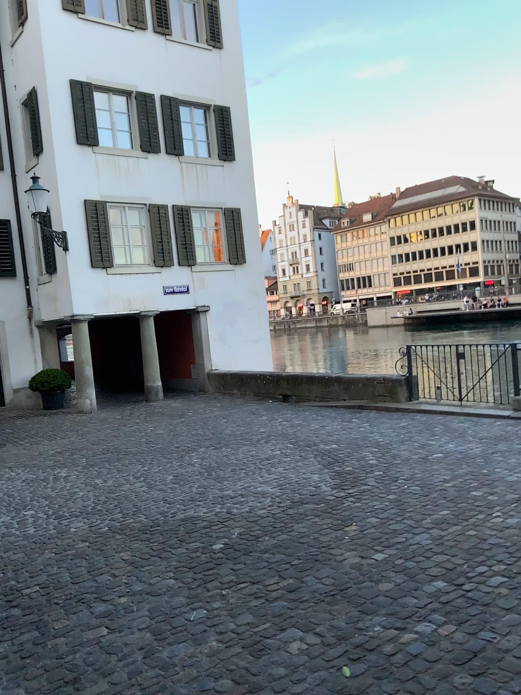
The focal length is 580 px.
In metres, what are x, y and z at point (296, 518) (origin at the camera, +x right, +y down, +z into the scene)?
(0.28, 1.39, 4.49)

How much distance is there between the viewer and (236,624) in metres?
2.95

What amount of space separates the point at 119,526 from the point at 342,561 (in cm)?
197

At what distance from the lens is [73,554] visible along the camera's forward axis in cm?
418

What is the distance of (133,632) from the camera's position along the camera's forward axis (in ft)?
9.79

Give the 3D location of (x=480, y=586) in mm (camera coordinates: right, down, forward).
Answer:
(1193, 1330, 3111)

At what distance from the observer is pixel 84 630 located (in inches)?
121

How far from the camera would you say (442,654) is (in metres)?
2.54

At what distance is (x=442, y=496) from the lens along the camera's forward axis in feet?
15.3

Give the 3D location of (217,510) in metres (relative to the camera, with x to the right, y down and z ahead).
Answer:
(-0.36, 1.43, 4.85)

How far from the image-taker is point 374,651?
8.54 ft

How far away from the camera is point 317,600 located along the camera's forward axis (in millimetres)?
3135

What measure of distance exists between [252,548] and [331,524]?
682mm

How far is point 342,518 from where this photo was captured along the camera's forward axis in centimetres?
441
